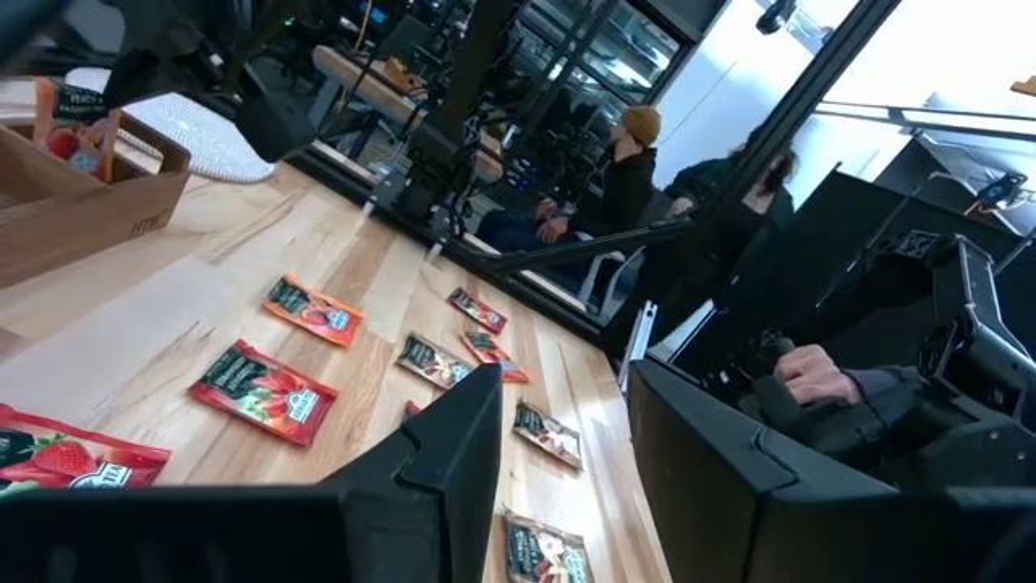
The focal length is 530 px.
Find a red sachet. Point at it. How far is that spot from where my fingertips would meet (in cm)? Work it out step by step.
Where the fingertips would meet: at (570, 388), depth: about 11.0 cm
Red sachet: at (250, 386), depth: about 32.5 cm
Ahead = object depth - fingertip depth = 32.5 - 11.0 = 21.5 cm
Right of the fingertips: about -17.9 cm
Down from the fingertips: about 3.6 cm
Total distance = sqrt(ahead^2 + right^2 + down^2) = sqrt(21.5^2 + (-17.9)^2 + 3.6^2) = 28.2 cm
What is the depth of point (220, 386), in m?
0.312
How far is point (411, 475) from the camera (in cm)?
6.2
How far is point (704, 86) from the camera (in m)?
3.555
